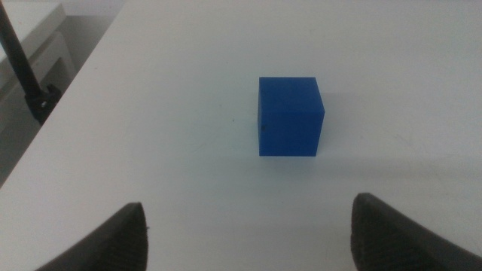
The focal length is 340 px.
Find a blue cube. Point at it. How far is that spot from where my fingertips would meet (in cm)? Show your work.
Where the fingertips would meet: at (255, 219), depth: about 11.9 cm
Blue cube: at (291, 117), depth: about 25.7 cm
Ahead = object depth - fingertip depth = 25.7 - 11.9 = 13.8 cm
Right of the fingertips: about 3.1 cm
Down from the fingertips: about -4.4 cm
Straight-line distance = sqrt(ahead^2 + right^2 + down^2) = sqrt(13.8^2 + 3.1^2 + (-4.4)^2) = 14.8 cm
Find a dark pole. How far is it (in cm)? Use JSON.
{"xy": [22, 68], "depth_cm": 42.4}
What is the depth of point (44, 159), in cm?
28.9
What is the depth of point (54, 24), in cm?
53.0
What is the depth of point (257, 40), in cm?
44.8
